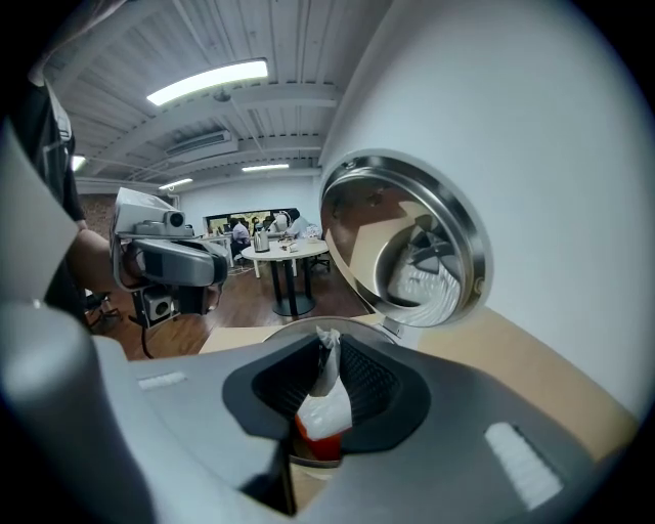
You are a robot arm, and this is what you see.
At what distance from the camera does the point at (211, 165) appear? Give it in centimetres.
344.7

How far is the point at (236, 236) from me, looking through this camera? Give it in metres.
3.142

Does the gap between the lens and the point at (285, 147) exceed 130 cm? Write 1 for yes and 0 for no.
1

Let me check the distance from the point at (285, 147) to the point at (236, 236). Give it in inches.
88.4

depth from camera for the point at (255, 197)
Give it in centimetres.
425.2

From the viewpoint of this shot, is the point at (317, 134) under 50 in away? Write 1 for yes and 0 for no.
0

